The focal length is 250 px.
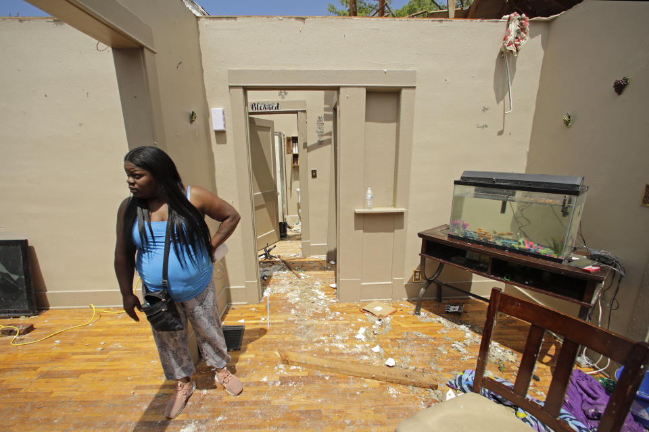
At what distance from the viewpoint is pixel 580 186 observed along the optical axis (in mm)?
1909

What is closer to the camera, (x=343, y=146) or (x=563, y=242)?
(x=563, y=242)

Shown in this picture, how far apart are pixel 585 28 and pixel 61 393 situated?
5.55 m

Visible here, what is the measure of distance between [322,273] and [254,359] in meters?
1.96

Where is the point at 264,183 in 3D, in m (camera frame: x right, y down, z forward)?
(-1.13, -0.61, 4.75)

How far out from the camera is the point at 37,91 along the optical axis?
2662 millimetres

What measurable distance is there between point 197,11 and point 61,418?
3761 mm

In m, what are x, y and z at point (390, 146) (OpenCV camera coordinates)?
(0.79, -0.83, 3.01)

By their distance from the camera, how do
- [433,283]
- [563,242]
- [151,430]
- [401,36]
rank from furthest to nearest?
1. [433,283]
2. [401,36]
3. [563,242]
4. [151,430]

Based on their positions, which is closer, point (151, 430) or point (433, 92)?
point (151, 430)

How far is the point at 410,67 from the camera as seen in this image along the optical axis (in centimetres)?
278

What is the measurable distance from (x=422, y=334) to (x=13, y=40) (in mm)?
5185

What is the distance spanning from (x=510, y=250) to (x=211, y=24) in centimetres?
374

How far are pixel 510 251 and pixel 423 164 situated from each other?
1284mm

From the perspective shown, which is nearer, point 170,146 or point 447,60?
point 170,146

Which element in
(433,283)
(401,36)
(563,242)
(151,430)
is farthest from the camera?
(433,283)

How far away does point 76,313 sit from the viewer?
9.89 feet

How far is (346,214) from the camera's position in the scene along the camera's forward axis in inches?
120

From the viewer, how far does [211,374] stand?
217cm

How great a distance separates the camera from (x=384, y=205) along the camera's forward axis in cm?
317

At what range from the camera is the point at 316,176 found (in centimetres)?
446

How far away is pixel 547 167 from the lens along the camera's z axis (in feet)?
9.08

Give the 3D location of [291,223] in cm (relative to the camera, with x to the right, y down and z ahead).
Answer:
(-103, 22, 787)
